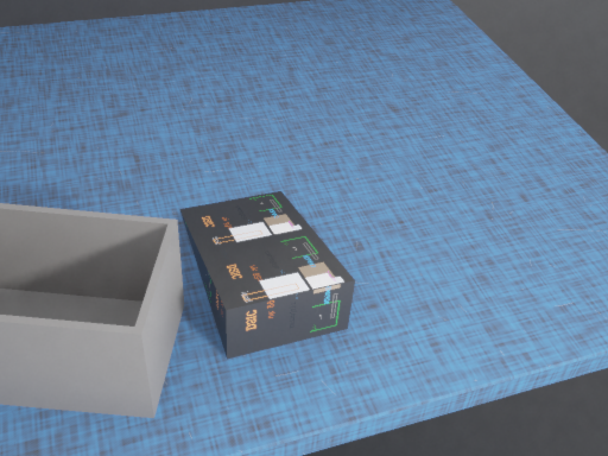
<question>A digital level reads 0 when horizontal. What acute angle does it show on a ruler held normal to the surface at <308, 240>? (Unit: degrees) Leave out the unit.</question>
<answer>72</answer>
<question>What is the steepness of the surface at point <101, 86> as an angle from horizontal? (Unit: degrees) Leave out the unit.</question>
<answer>0</answer>
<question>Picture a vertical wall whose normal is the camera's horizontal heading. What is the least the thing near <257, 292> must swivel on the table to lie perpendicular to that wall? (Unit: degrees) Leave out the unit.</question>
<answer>22</answer>
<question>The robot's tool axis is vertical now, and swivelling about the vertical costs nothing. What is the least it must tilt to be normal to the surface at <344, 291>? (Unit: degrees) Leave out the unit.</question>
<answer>90</answer>
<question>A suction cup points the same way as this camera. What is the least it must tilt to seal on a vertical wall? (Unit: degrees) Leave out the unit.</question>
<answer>44</answer>
